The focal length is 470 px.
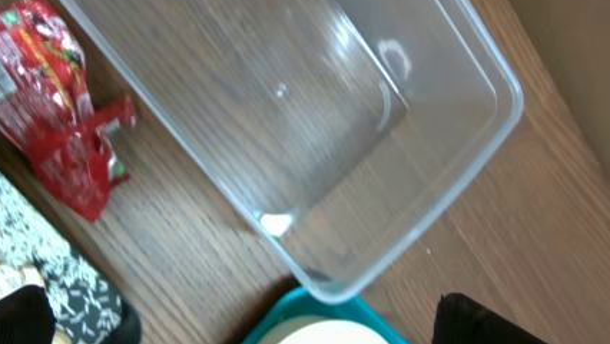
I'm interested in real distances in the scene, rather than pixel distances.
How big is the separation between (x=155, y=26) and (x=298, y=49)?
4.23 inches

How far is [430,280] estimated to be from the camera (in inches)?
16.34

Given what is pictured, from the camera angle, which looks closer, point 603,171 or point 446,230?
point 446,230

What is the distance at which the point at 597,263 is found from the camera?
49.6cm

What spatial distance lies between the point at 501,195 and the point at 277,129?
22.4cm

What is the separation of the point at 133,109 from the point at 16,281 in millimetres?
131

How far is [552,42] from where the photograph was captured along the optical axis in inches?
16.87

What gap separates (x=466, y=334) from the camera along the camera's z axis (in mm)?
89

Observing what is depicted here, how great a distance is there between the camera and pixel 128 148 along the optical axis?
30.3 cm

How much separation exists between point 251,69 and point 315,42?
57mm

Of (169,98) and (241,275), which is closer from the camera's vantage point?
(169,98)

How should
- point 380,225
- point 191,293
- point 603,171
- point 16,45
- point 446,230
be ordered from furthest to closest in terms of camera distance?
point 603,171 > point 446,230 > point 380,225 > point 191,293 > point 16,45

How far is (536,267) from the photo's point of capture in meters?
0.46

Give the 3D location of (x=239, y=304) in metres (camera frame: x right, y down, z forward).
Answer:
(-0.049, 0.097, 0.344)

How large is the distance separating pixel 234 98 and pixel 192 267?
124 mm

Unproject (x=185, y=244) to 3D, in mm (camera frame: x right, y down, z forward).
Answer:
(-85, 51, 324)

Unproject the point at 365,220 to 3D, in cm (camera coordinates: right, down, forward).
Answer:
(4.7, 3.8, 38.3)

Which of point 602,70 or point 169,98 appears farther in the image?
point 602,70

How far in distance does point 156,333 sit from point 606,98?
1.362 feet

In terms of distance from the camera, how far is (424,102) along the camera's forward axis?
0.38m

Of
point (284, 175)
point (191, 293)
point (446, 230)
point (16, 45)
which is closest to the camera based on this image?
point (16, 45)

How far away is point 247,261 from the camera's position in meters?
0.34

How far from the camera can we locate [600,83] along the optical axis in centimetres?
42.2
